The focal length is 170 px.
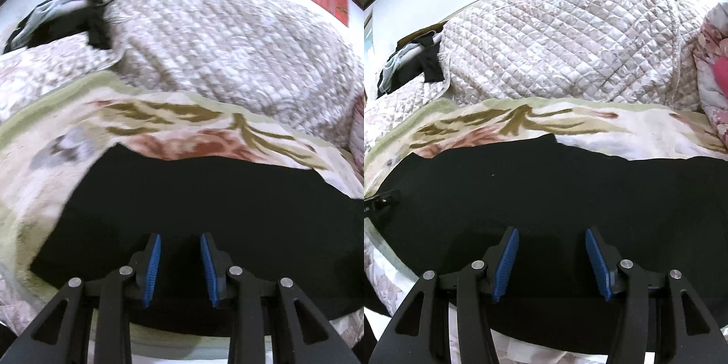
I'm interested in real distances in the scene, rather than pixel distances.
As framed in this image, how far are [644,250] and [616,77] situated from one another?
0.45 meters

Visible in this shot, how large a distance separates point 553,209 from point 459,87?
61.0cm

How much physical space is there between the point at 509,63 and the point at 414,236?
519 millimetres

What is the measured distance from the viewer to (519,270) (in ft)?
0.38

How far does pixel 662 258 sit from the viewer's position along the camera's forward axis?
0.315ft

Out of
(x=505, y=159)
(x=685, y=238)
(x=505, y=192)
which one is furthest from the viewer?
(x=505, y=159)

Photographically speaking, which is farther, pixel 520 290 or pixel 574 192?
pixel 574 192

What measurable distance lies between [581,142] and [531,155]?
0.274 ft

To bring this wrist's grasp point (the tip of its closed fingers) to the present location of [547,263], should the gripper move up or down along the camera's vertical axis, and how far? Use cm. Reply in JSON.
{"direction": "down", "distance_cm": 1.9}

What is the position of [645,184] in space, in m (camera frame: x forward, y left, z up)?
(0.149, -0.097, -0.002)

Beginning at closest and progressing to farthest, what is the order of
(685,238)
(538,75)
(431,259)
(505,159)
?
(685,238) < (431,259) < (505,159) < (538,75)

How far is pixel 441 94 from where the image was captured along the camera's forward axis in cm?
49.1

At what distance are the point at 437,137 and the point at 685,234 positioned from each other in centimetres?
46.9

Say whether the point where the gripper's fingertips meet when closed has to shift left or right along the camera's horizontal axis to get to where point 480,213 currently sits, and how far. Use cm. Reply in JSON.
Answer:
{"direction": "left", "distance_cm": 6.9}

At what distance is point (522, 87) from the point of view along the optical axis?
1.527 feet

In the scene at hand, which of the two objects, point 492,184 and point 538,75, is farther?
point 538,75

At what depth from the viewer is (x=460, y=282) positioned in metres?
0.06

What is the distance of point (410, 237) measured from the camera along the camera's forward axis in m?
0.14

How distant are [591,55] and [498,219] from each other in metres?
0.45

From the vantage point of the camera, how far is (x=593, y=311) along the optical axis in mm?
87

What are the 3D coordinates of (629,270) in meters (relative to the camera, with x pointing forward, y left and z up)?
(0.067, -0.039, -0.042)

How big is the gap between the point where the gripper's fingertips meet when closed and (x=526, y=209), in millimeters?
38

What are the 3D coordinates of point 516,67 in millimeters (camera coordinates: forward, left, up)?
(435, 93, 347)

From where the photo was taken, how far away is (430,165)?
0.25 metres

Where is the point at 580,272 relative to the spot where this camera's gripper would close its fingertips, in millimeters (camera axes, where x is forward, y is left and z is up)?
(-21, -18, -23)

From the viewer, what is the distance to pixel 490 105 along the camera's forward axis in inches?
17.23

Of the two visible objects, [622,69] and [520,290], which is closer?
[520,290]
